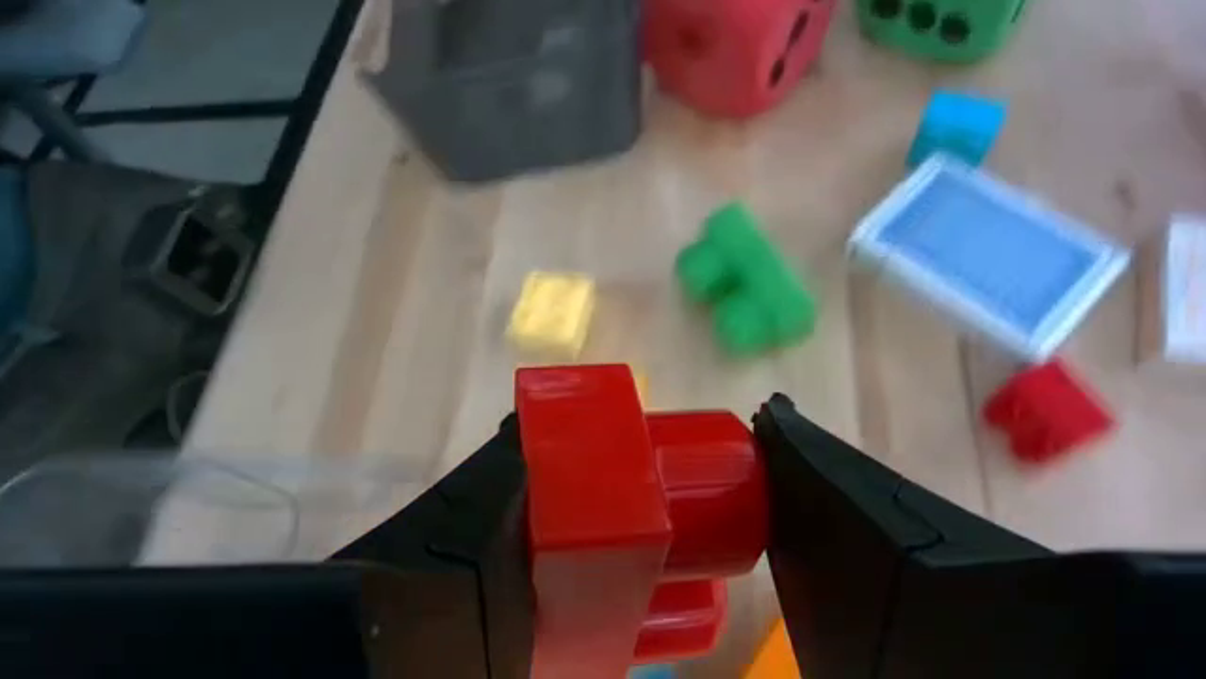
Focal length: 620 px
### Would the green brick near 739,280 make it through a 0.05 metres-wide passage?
yes

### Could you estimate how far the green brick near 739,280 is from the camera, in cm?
26.5 centimetres

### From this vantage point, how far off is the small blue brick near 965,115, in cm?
27.8 centimetres

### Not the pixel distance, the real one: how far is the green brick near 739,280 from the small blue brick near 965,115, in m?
0.132 metres

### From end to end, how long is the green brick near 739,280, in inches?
2.4 inches

